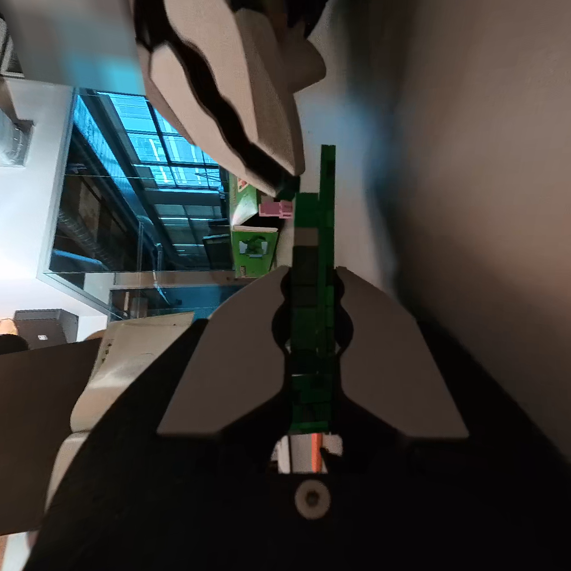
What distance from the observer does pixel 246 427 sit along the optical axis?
0.217ft

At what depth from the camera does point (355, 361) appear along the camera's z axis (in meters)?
0.079

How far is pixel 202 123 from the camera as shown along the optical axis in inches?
5.79

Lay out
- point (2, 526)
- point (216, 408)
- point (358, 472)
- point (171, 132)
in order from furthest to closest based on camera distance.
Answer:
point (171, 132)
point (2, 526)
point (358, 472)
point (216, 408)

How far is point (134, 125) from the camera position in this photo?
16.234ft

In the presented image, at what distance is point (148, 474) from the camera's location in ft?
0.189

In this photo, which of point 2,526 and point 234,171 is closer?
point 234,171

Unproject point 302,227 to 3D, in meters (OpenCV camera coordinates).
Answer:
(0.007, -0.023, 0.119)

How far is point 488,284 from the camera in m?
0.074

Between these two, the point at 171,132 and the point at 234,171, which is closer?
the point at 234,171

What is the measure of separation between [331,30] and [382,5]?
8.5cm

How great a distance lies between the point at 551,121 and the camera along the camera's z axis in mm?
57

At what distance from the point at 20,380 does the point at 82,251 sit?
4223 millimetres

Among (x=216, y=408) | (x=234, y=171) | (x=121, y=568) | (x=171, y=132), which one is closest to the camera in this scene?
(x=121, y=568)

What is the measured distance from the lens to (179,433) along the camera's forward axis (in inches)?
2.53

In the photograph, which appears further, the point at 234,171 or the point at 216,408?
the point at 234,171

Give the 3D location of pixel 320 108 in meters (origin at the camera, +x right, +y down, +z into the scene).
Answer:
(0.028, -0.135, 0.231)

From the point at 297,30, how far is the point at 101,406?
55.0 cm

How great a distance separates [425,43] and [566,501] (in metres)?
0.130

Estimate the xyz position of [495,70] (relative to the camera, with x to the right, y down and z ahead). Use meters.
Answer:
(0.052, -0.053, 0.071)

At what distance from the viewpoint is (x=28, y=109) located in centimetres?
305.9

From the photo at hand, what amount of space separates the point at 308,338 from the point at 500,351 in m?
0.059

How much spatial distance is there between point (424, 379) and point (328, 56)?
0.733ft
